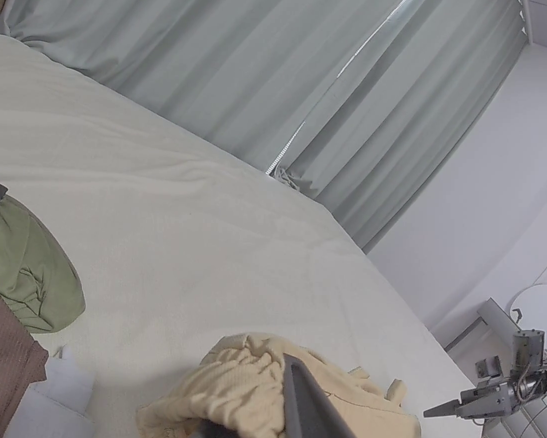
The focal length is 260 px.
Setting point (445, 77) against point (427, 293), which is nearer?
point (445, 77)

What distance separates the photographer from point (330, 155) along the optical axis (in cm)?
149.3

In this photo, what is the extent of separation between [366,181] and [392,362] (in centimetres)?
145.0

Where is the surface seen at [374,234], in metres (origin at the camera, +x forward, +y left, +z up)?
(2.185, -0.883, -0.135)

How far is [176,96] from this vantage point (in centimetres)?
100.8

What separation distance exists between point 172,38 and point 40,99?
24.51 inches

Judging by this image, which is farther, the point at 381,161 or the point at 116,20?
the point at 381,161

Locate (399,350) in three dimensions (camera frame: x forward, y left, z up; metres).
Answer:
(0.629, -0.351, -0.363)

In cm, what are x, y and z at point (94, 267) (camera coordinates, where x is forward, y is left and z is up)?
(26.5, 21.2, -5.7)

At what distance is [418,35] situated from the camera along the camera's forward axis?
1.165 m

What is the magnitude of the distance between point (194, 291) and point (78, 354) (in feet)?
0.606

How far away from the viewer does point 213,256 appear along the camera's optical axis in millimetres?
453

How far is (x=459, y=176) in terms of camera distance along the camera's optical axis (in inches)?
75.04

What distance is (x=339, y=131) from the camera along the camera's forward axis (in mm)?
1404

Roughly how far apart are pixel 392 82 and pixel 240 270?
1.424 metres

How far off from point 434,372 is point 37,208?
1040mm

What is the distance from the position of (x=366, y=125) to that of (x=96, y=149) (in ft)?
4.621

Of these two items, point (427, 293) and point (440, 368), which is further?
point (427, 293)

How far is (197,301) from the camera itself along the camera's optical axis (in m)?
0.342

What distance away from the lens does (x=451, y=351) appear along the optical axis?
6.340ft

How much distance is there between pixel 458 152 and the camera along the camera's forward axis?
192.2 centimetres

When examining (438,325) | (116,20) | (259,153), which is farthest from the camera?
(438,325)

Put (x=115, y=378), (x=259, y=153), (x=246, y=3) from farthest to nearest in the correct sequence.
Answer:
(x=259, y=153), (x=246, y=3), (x=115, y=378)
